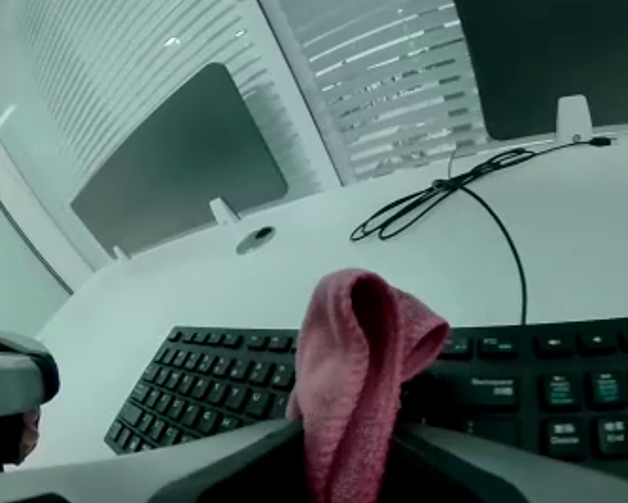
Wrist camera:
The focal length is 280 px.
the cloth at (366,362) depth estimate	9.1cm
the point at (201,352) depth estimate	21.4cm
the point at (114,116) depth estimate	57.7cm
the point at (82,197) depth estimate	72.3cm
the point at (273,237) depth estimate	40.5cm
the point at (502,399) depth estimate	8.9cm
